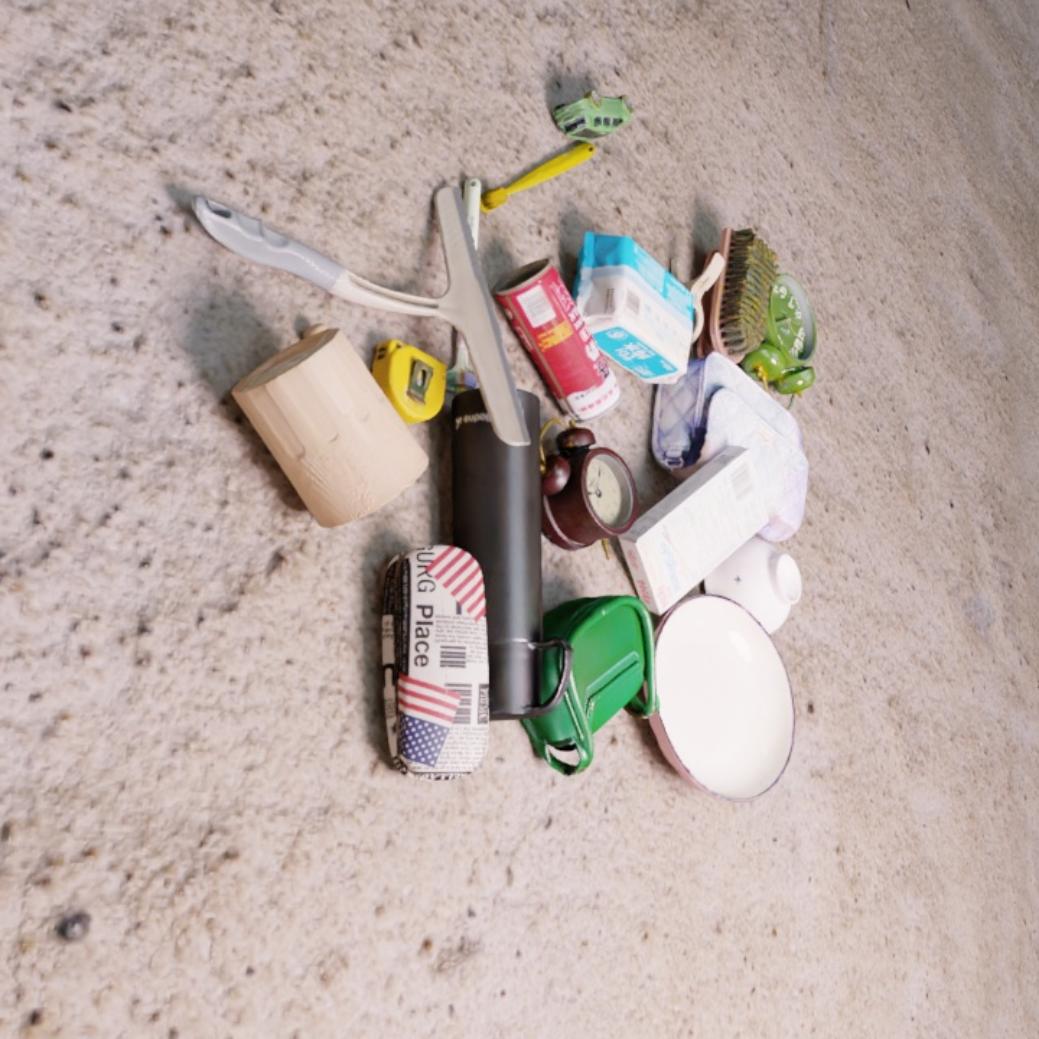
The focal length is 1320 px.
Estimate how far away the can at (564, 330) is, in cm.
110.7
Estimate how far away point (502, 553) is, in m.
0.950
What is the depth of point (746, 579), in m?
1.276
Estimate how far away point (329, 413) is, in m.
0.832
